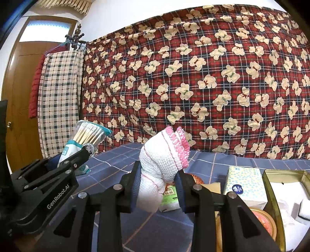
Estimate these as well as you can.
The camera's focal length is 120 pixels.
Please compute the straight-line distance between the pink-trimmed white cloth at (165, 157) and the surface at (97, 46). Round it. About 100 centimeters.
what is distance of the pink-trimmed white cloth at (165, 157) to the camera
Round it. About 9 centimeters.
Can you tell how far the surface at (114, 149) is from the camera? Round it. About 55 centimeters.
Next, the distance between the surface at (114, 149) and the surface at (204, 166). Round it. About 41 centimeters.
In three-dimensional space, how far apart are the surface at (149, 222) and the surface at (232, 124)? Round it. About 43 centimeters.
